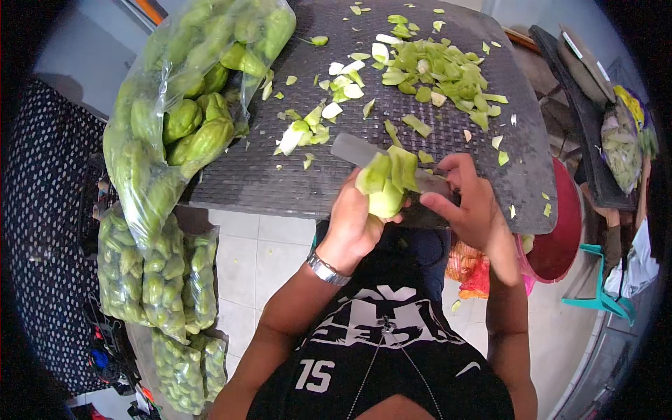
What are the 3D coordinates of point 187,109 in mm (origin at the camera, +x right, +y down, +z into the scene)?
(-268, -180, 297)

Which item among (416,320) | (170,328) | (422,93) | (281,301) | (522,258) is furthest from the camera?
(170,328)

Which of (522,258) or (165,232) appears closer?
(522,258)

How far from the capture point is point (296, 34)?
42.4 cm

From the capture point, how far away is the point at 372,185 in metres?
0.217

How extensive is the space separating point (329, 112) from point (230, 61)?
26.4 centimetres

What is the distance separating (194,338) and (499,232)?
1450mm

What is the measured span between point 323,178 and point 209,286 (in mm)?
1000

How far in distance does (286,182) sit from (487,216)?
324 mm

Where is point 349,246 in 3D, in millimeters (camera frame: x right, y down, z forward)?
(18, 46, 262)

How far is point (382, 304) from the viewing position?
350 mm

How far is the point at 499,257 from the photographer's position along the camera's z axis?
0.220 meters

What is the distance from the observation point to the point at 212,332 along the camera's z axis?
98.1cm

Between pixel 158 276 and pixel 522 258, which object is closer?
pixel 522 258

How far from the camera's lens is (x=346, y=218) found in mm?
251

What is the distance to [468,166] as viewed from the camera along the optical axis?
230 millimetres

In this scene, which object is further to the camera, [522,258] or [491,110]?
[522,258]

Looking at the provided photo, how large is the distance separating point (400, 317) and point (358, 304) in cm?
7.4

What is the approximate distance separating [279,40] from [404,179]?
43.2 cm

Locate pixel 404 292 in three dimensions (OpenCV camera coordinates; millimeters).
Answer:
(124, 148, 350)

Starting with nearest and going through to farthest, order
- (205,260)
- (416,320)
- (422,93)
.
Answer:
(416,320)
(422,93)
(205,260)

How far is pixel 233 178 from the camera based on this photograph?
15.55 inches

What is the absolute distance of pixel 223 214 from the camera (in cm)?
111.8
